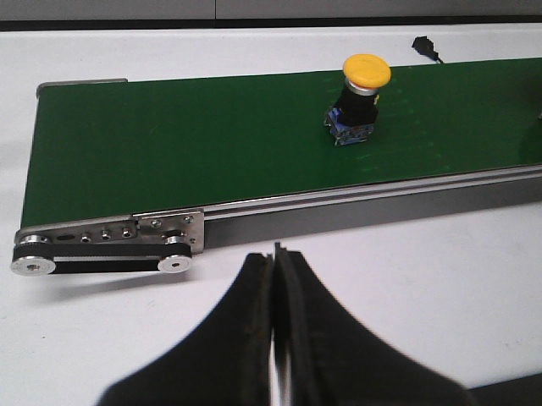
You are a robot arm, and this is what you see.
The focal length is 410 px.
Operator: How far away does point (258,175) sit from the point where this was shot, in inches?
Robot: 13.6 inches
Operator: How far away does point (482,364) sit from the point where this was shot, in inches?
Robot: 13.5 inches
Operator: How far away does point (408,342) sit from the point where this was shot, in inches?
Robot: 13.6 inches
